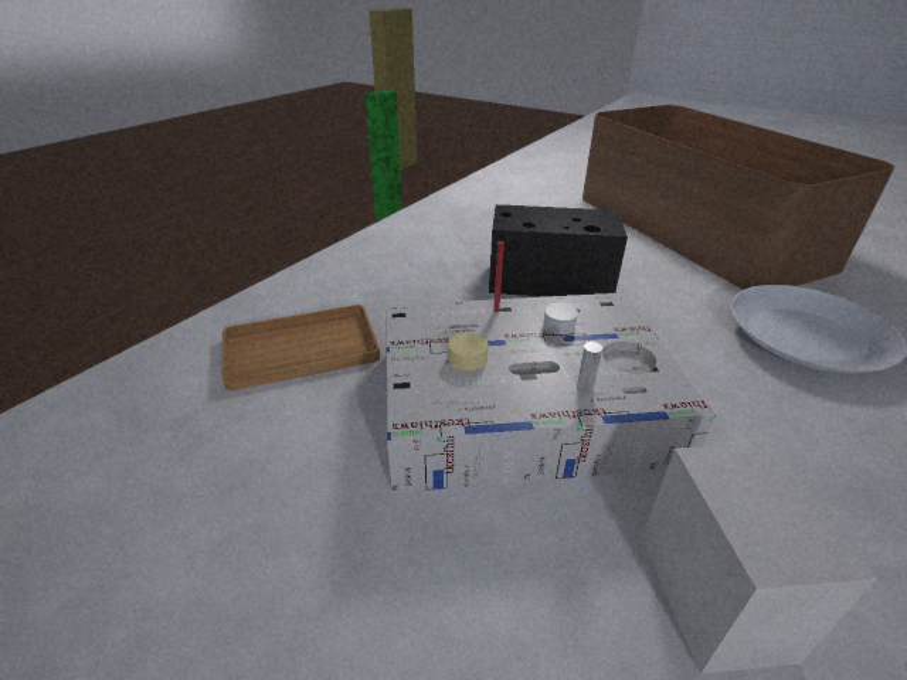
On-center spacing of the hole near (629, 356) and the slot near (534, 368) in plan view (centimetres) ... 7.0
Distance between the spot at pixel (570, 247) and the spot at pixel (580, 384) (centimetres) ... 19.8
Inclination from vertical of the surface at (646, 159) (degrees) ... 0
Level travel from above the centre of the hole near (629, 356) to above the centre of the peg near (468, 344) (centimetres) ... 11.4
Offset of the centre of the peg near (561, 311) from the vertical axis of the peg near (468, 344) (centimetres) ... 8.2
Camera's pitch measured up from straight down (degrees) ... 54
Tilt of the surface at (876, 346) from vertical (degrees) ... 56
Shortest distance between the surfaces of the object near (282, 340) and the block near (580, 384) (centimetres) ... 0.8
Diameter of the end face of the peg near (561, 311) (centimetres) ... 2.4
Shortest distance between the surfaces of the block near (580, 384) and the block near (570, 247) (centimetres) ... 6.6
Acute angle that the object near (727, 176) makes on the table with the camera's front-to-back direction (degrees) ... 25
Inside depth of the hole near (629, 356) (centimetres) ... 0.8
